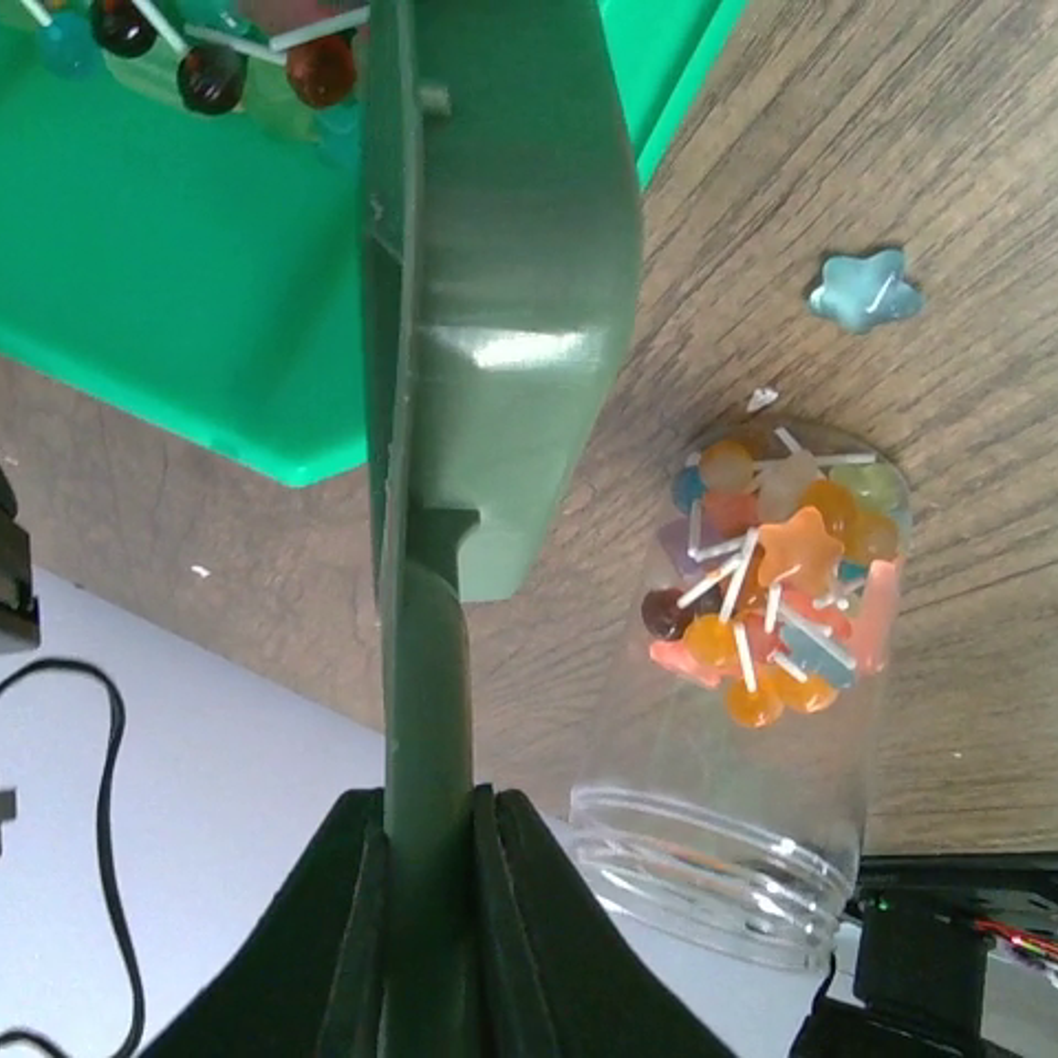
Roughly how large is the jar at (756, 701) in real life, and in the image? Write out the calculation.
Actual size ~ 12.8 cm
Edges: (682, 936), (842, 434)
Size in pixels = sqrt((842 - 682)**2 + (936 - 434)**2) = 527 px
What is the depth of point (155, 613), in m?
0.671
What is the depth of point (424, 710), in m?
0.088
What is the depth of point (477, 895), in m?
0.077
